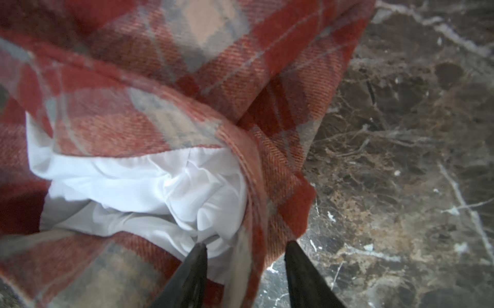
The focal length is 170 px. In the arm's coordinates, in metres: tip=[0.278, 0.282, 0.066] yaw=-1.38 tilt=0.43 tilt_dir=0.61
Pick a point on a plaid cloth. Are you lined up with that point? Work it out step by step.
Plaid cloth: at (85, 48)
Going straight down, the gripper lands at: (256, 211)
Offset right in the picture ~ -0.088 m
Offset up in the picture ~ 0.104 m
Picture right, in the arm's axes = (cos(yaw), sin(yaw)) = (cos(-1.38), sin(-1.38)) = (0.190, -0.982)
Picture up, in the arm's axes = (-sin(yaw), cos(yaw)) = (0.982, 0.190)
Move = offset right * picture right + offset up * picture up = -0.088 * (0.190, -0.982) + 0.104 * (0.982, 0.190) = (0.085, 0.106) m
New position = tip + move = (0.278, 0.282) + (0.085, 0.106) = (0.363, 0.388) m
Distance to move = sqrt(0.085**2 + 0.106**2) = 0.136 m
Lined up (within 0.02 m)? 0.136 >= 0.02, so no
